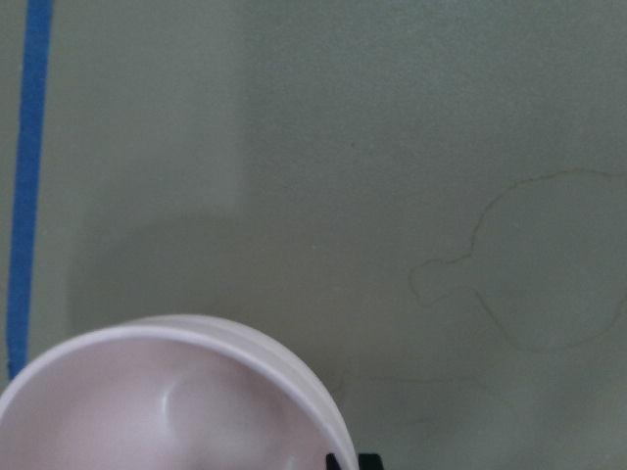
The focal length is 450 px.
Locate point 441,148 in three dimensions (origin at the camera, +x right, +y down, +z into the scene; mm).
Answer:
(53, -35, 186)

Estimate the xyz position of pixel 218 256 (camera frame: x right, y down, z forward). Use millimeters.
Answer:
(-42, 10, 202)

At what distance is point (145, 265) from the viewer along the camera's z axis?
0.206 m

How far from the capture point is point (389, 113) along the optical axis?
7.33 inches

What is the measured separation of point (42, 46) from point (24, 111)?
0.097 feet

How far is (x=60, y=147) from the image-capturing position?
0.201 metres

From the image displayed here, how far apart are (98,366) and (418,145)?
15.3 cm

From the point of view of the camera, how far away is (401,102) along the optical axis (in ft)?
0.608

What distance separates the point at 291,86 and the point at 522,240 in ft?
0.381

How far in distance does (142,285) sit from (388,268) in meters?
0.112

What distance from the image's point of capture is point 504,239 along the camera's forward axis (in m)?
0.189

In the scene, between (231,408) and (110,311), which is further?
(110,311)

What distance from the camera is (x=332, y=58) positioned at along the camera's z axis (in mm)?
185

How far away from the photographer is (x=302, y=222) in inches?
7.72

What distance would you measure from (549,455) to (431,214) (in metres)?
0.121

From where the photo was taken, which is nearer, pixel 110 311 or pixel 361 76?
pixel 361 76

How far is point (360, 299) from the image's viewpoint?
198 mm

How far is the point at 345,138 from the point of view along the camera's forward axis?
7.45 inches

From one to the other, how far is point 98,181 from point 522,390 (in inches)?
8.22

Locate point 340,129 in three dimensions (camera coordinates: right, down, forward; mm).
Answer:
(11, -43, 189)
